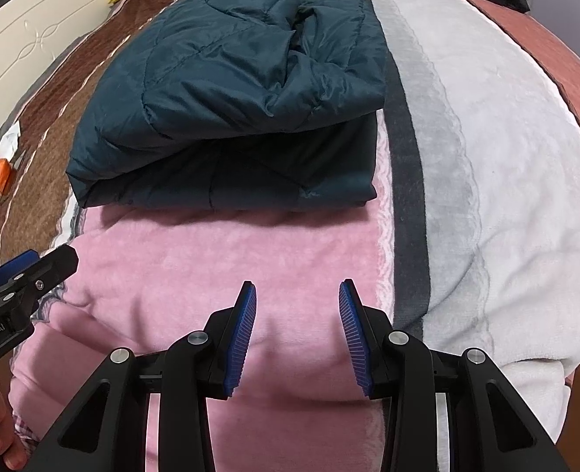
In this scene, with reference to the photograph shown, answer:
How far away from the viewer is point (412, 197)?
210mm

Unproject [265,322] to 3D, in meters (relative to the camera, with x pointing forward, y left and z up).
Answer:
(0.187, 0.018, -0.062)

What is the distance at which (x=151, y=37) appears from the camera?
0.540ft

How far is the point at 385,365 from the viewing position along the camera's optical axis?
0.226 feet

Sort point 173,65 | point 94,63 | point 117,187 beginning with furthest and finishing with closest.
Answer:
point 94,63
point 117,187
point 173,65

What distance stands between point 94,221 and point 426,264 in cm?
33.8

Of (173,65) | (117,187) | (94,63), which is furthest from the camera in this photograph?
(94,63)

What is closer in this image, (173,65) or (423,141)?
(173,65)

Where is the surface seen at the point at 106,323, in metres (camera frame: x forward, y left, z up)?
(0.195, 0.167, -0.081)

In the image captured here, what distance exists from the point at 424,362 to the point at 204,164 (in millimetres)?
187

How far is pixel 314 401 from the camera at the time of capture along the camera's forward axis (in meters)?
0.16

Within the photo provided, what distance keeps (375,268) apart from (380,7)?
513 mm

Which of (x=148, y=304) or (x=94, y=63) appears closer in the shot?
(x=148, y=304)

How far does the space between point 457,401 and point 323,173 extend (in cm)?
16.4

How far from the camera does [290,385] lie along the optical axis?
16.5cm

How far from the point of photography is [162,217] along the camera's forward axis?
0.761 ft

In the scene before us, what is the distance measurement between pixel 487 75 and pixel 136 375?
46.2 centimetres

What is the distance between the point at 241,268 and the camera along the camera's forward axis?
20.2cm

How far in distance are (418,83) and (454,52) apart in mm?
139

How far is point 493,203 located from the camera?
0.19 m

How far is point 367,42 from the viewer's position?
0.17 metres

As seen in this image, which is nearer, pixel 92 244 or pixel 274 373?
pixel 274 373

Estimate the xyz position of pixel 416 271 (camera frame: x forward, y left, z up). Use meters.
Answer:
(0.186, -0.095, -0.027)
